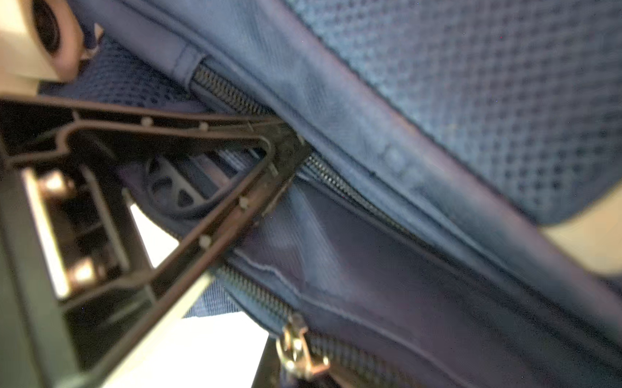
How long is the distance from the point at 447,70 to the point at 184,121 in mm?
72

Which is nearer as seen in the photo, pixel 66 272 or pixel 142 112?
pixel 66 272

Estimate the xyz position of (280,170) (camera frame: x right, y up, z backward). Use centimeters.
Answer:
(-1.0, 0.7, -7.9)

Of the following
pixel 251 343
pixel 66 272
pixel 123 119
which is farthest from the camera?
pixel 251 343

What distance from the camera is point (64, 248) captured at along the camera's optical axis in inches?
1.96

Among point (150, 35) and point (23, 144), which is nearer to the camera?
point (23, 144)

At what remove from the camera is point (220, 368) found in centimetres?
14.5

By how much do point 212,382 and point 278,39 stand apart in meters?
0.177

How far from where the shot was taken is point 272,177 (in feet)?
0.254

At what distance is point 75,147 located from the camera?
5.8cm

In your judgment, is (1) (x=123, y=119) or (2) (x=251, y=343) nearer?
(1) (x=123, y=119)

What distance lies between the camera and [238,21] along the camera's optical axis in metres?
0.065

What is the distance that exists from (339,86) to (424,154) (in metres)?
0.024

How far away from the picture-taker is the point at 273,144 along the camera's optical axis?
7.9 cm

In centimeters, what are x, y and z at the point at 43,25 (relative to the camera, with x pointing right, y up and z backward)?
(-8.7, 5.1, -7.4)

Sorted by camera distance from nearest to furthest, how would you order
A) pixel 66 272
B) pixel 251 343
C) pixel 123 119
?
pixel 66 272
pixel 123 119
pixel 251 343

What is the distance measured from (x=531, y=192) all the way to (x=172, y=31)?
10.6 centimetres

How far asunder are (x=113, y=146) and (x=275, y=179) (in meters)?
0.047

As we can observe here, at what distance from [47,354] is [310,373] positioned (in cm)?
5.7

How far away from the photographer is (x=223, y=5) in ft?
0.209

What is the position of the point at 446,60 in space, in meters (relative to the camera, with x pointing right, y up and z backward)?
(0.030, 0.027, -0.056)

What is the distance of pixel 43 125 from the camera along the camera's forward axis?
0.056 meters

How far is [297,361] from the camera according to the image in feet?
0.235
